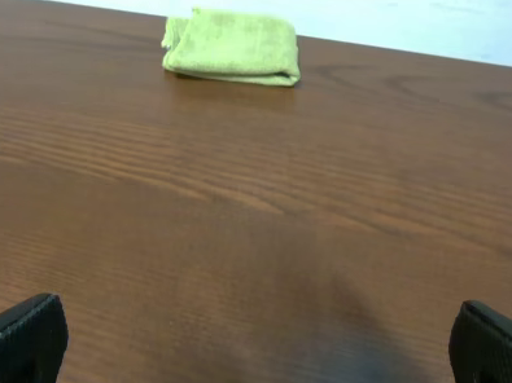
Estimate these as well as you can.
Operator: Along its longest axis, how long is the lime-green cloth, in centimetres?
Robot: The actual length of the lime-green cloth is close to 15.7 cm.
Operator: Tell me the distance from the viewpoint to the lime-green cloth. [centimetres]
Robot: The estimated depth of the lime-green cloth from the camera is 47.3 cm.
